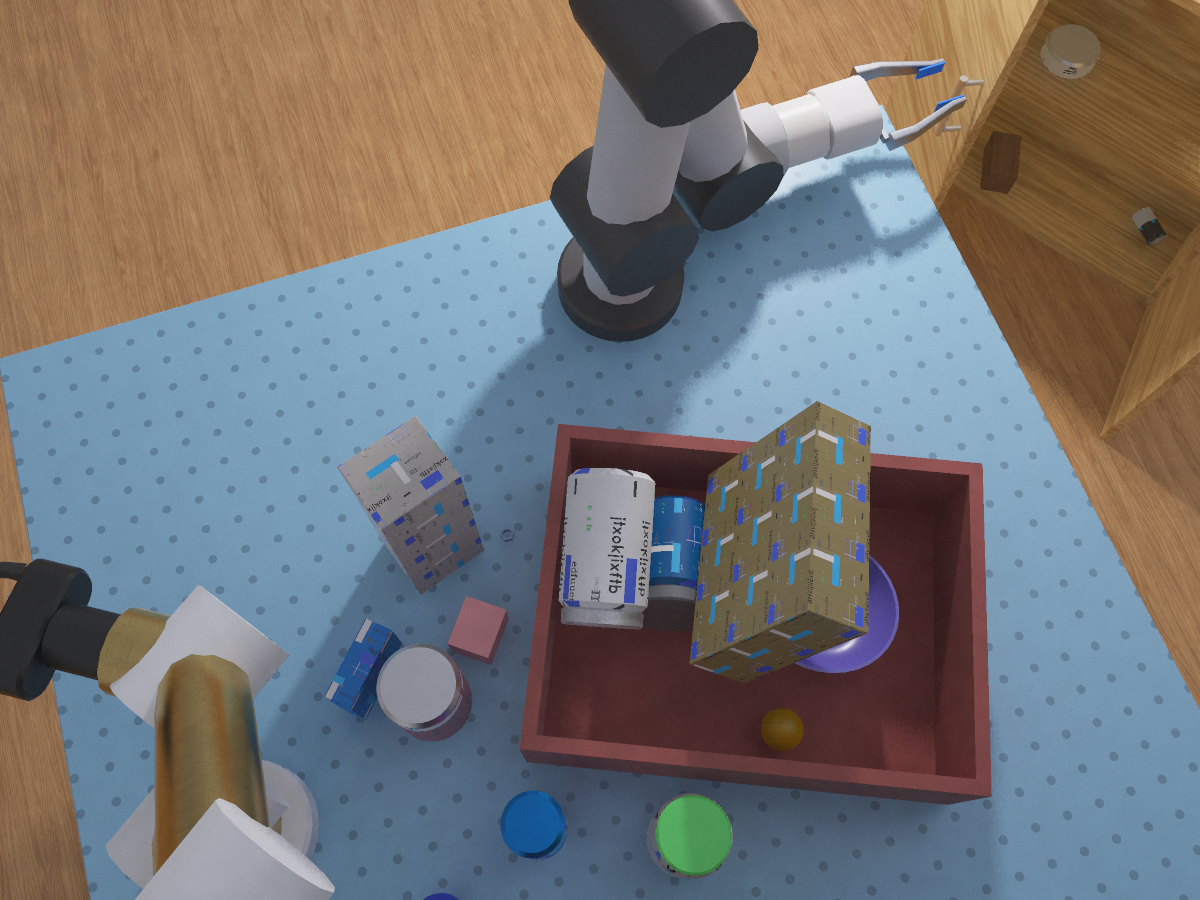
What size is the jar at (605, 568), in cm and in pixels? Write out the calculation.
Real span ≈ 13.6 cm
Endpoints: (601, 626), (612, 468)
Span in the image = √((612 - 601)² + (626 - 468)²) = 158 px
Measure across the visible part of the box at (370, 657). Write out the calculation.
Real span ≈ 8.0 cm
Endpoints: (344, 709), (385, 628)
Span in the image = √((385 - 344)² + (709 - 628)²) = 91 px
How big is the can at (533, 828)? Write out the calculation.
Real span ≈ 5.4 cm
Endpoints: (533, 790), (533, 859)
Span in the image = 859 - 790 = 69 px
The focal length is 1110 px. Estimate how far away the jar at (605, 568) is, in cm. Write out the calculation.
Distance = focal length · real span / span in the image = 1110 · 13.6 / 158 = 95.5 cm
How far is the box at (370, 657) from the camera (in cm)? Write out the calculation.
Distance = focal length · real span / span in the image = 1110 · 8.0 / 91 = 97.6 cm
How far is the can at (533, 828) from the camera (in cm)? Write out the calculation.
Distance = focal length · real span / span in the image = 1110 · 5.4 / 69 = 86.9 cm
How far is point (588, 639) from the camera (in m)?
1.099
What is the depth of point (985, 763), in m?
0.947
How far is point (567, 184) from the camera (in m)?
1.085
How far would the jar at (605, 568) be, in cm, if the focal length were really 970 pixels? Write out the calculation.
Distance = focal length · real span / span in the image = 970 · 13.6 / 158 = 83.5 cm
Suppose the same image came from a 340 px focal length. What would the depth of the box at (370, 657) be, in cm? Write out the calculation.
Distance = focal length · real span / span in the image = 340 · 8.0 / 91 = 29.9 cm
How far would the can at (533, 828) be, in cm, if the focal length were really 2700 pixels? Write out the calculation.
Distance = focal length · real span / span in the image = 2700 · 5.4 / 69 = 211.3 cm
